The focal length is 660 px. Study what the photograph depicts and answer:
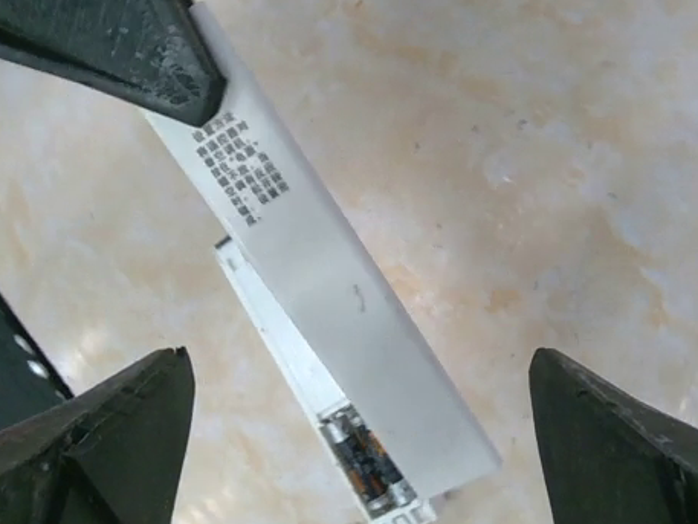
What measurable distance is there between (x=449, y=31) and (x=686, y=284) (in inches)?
5.56

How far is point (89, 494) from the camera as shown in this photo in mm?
95

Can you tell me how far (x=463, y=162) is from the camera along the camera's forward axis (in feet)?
0.919

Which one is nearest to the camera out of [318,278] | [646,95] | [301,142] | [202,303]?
[318,278]

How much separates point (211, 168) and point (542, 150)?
6.10 inches

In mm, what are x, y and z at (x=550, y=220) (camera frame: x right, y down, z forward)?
(83, -17, 268)

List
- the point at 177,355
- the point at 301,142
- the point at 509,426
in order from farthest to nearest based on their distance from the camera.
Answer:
the point at 301,142 → the point at 509,426 → the point at 177,355

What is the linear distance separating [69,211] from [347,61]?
172 millimetres

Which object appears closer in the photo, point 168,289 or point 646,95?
point 646,95

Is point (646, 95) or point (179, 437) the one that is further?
point (646, 95)

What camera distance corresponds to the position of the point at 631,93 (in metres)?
0.254

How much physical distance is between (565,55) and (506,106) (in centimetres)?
3.0

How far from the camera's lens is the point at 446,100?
0.923 ft

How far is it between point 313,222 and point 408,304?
13.2 centimetres

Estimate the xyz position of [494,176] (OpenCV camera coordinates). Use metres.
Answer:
(0.061, -0.036, 0.276)

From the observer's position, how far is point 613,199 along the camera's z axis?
0.259 m

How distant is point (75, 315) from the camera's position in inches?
14.19

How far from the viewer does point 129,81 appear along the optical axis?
0.150 m

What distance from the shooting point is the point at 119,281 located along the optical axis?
349 mm

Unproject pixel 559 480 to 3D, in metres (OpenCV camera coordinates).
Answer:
(0.040, 0.041, 0.123)

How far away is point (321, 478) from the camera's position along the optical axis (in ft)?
1.025

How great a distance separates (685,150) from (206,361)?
0.772 ft
